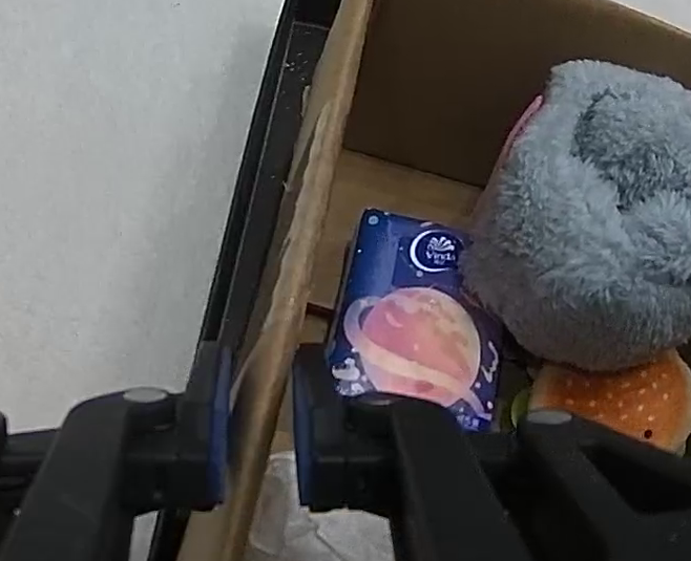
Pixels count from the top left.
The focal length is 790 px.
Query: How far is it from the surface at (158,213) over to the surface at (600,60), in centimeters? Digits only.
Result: 15.6
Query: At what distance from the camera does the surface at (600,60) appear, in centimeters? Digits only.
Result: 22.3
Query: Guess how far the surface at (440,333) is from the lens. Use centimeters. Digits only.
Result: 21.5
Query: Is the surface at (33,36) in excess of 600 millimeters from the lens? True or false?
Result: false
